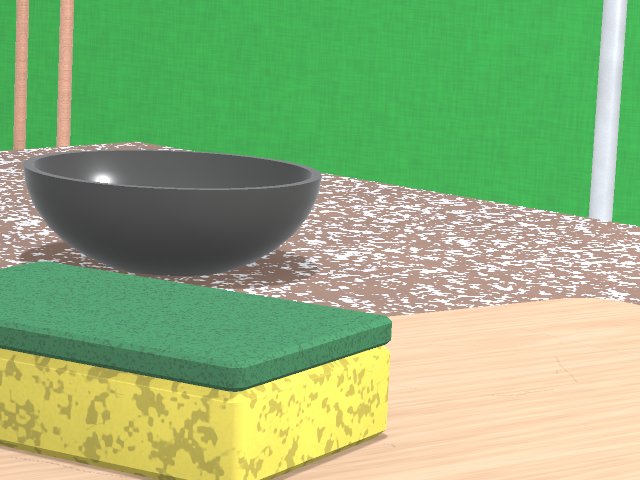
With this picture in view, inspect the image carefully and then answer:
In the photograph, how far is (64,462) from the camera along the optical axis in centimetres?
43.5

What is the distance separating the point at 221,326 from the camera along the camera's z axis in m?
0.44

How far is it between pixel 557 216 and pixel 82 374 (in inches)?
16.33

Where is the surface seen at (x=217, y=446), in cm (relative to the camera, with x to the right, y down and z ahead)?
(-2.0, 4.1, 41.4)

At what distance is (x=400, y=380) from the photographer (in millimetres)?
523

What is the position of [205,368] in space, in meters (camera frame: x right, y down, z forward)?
(-0.023, 0.025, 0.413)

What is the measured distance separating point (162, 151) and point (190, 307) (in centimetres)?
25.3

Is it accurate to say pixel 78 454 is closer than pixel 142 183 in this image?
Yes

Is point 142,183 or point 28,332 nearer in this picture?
point 28,332

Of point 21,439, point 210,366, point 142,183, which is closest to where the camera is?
point 210,366

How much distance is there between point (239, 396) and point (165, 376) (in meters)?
0.02

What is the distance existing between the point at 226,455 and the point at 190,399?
1.3 cm

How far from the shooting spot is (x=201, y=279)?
649mm

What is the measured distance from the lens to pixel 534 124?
3249 mm

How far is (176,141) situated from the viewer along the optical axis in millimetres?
3529

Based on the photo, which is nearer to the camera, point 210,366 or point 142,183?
point 210,366

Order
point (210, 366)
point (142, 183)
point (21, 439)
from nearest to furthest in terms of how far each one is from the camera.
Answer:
point (210, 366), point (21, 439), point (142, 183)

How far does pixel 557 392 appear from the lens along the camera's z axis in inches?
20.42

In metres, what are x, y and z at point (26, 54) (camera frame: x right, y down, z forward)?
(-0.332, -0.210, 2.381)

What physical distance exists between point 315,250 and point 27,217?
0.11 m

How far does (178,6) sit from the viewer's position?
3495 millimetres

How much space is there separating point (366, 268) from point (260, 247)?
0.05 meters

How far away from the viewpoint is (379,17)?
3.34 m
